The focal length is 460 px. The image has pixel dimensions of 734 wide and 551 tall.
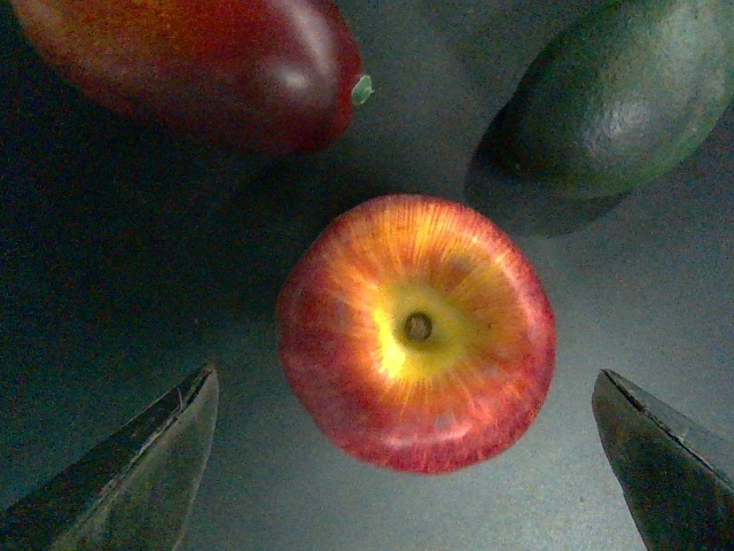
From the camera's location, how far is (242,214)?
0.177 meters

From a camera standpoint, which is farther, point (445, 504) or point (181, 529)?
point (445, 504)

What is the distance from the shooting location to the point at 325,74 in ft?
0.435

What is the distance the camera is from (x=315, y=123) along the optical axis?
5.52 inches

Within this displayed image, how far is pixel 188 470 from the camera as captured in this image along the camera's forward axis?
0.086 m

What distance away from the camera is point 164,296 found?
177 millimetres

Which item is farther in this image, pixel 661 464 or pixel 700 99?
pixel 700 99

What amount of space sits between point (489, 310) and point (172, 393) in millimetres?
71

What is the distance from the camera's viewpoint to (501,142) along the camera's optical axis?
0.585ft

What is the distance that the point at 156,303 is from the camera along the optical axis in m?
0.177

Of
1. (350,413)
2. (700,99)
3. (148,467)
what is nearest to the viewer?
(148,467)

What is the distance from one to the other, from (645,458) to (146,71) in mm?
150

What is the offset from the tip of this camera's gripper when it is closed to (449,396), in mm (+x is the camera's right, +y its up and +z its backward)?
(11, -4, -6)

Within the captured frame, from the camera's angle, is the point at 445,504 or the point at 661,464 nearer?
the point at 661,464

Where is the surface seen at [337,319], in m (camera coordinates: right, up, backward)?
(-0.007, -0.009, -0.107)

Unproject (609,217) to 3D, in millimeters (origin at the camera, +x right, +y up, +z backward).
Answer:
(95, 25, -177)

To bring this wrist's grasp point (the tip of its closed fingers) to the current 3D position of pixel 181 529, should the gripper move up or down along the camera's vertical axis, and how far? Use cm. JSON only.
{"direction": "down", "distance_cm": 2.5}

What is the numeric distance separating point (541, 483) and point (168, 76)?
0.610 ft

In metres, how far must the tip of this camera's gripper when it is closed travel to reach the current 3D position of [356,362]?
0.013

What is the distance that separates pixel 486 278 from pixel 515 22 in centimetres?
12.8

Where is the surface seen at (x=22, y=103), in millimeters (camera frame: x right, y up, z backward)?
(-134, 69, -175)

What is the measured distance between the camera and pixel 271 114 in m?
0.132

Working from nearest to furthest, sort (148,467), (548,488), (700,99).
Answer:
(148,467)
(700,99)
(548,488)

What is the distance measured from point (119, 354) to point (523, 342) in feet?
0.492

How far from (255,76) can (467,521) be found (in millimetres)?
169

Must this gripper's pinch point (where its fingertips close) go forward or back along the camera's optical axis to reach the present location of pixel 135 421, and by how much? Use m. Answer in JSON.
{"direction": "back", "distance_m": 0.021}

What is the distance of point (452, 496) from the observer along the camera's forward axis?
6.80 inches
